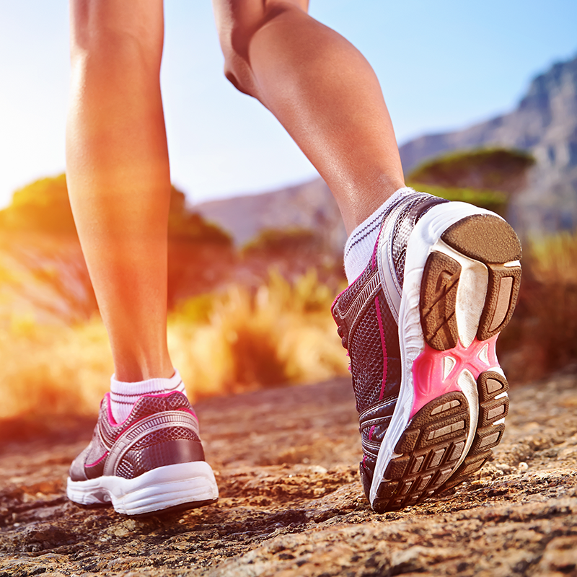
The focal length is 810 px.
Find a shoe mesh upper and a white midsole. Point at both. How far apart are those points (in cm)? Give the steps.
Shoe mesh upper: at (372, 337), depth ≈ 64.5 cm
White midsole: at (412, 323), depth ≈ 59.8 cm
Gap across the image ≈ 2.8 cm
Depth gap = 64.5 - 59.8 = 4.7 cm
Total distance = √(gap across the image² + depth gap²) = √(2.8² + 4.7²) = 5.5 cm
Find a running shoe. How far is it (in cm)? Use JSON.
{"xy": [429, 346], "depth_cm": 59.7}
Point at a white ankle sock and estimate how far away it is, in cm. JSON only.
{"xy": [367, 237], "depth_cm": 65.5}
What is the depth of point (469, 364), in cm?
61.4
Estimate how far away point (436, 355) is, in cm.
59.9
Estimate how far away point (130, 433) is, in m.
0.74
